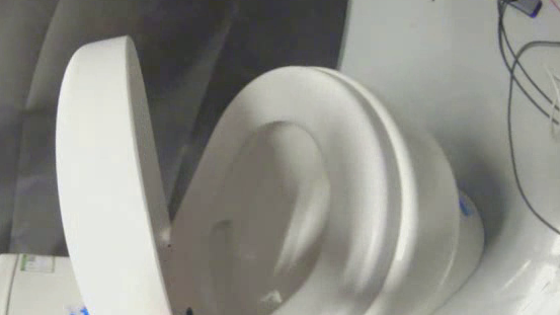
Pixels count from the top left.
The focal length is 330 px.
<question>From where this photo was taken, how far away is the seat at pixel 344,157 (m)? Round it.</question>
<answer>That's 0.24 m.</answer>
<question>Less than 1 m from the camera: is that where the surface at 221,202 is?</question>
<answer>Yep</answer>
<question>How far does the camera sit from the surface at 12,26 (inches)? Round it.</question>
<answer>It's roughly 18 in from the lens.</answer>
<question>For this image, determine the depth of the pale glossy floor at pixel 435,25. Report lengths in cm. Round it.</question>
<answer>Looks like 61 cm.</answer>
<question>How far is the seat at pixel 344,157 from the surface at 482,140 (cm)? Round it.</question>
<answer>About 41 cm apart.</answer>
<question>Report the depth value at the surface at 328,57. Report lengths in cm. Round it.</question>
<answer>83 cm, roughly.</answer>
